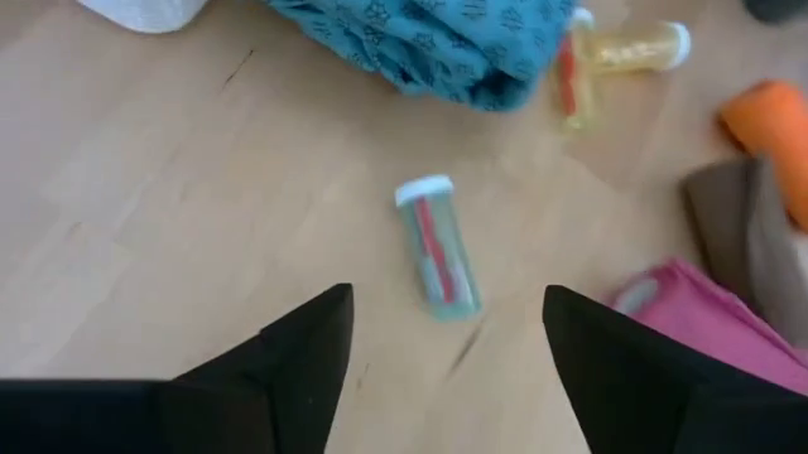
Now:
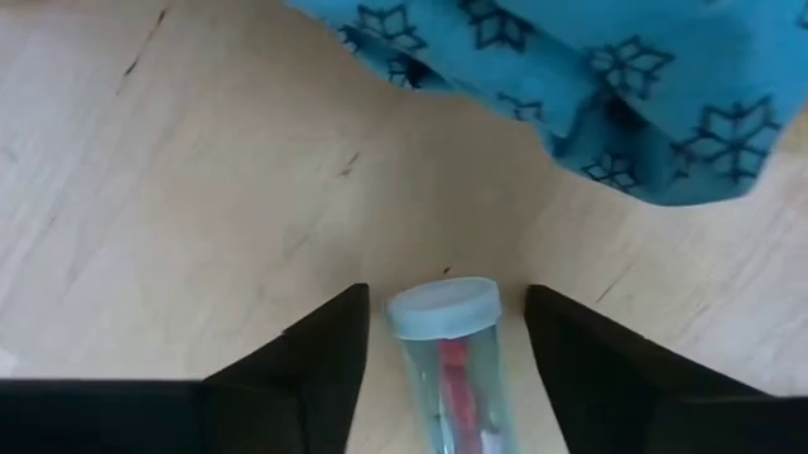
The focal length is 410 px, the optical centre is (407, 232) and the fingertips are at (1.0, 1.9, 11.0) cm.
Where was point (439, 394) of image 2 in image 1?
[422, 241]
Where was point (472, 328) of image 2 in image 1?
[437, 190]
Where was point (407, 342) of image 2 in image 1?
[401, 209]
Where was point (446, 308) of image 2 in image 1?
[423, 181]
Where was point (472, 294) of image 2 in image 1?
[435, 176]
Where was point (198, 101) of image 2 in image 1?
[270, 99]
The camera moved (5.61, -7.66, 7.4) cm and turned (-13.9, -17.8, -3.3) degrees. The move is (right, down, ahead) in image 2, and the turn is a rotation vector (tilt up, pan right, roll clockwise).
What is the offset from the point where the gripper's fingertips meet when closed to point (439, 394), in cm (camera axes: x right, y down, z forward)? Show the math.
In image 1: (422, 241)
Lens distortion: small
With the camera's turn undone = (422, 241) rotated by (13.9, 17.8, 3.3) degrees = (561, 141)
Shift in y = 141 - 394 = -253 px
Pixels from centre = 141 - 232 = -91 px
Depth = (focal length · move down - pixels from centre · move ahead) / shift = (410 · (-7.66) - (-91) · 7.4) / (-253) = (-3140.6 - (-673.4)) / (-253) = -2467.2 / (-253) = 9.8 cm
Right of the camera = (x - centre x) · depth / focal length = (439 - 407) · 9.8 / 410 = 0.8 cm
Down from the camera = (y - centre y) · depth / focal length = (394 - 232) · 9.8 / 410 = 3.9 cm
Offset = (right, down, depth) - fingertips = (0.8, 3.9, 9.8) - (1.0, 1.9, 11.0) = (-0.2, 2.0, -1.2) cm
Between the fingers? maybe
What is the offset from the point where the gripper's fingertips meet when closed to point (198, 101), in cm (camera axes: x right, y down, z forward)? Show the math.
In image 1: (270, 99)
Lens distortion: small
With the camera's turn undone = (270, 99) rotated by (13.9, 17.8, 3.3) degrees = (406, -17)
Shift in x = 406 - 198 = 208 px
Pixels from centre = 406 - 407 = -1 px
Depth = (focal length · move right - pixels from centre · move ahead) / shift = (410 · 5.61 - (-1) · 7.4) / 208 = (2300.1 - (-7.4)) / 208 = 2307.5 / 208 = 11.1 cm
Right of the camera = (x - centre x) · depth / focal length = (198 - 407) · 11.1 / 410 = -5.7 cm
Down from the camera = (y - centre y) · depth / focal length = (101 - 232) · 11.1 / 410 = -3.5 cm
Offset = (right, down, depth) - fingertips = (-5.7, -3.5, 11.1) - (1.0, 1.9, 11.0) = (-6.7, -5.4, 0.1) cm
Between the fingers? no
